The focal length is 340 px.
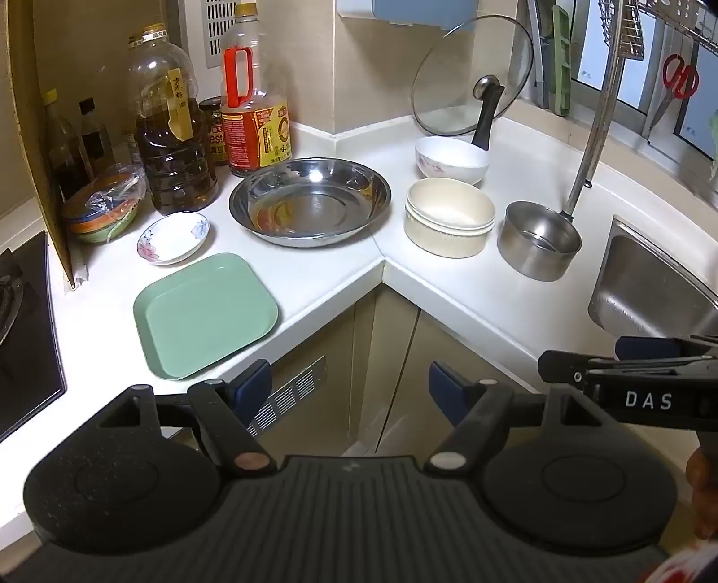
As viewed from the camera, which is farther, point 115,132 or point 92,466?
point 115,132

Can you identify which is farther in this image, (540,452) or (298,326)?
(298,326)

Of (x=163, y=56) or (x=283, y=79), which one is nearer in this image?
(x=163, y=56)

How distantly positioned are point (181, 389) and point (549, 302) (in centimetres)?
39.7

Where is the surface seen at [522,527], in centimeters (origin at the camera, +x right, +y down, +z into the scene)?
(2.8, 3.9, 3.8)

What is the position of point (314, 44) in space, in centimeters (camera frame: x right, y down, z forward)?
(-5.8, -38.7, 43.4)

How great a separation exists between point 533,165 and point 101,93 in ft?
3.005

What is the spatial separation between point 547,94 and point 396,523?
88.4cm

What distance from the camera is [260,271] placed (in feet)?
1.191

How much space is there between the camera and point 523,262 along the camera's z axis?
0.364 meters

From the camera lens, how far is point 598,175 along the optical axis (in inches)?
23.20

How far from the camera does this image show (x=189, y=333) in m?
0.291

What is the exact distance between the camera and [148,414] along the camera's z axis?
7.2cm

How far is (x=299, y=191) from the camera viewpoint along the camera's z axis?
1.557ft

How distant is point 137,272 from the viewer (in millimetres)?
360

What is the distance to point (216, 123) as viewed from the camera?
0.506m

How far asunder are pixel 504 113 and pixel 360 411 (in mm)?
830

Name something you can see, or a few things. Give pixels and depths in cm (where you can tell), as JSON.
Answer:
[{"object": "wide steel plate", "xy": [310, 200], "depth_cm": 45.7}, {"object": "green square plate", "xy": [204, 314], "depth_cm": 30.8}, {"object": "steel bowl", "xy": [539, 240]}, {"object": "glass lid", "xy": [471, 76]}, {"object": "cream bowl", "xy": [449, 215]}, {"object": "gas stove", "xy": [23, 328]}]
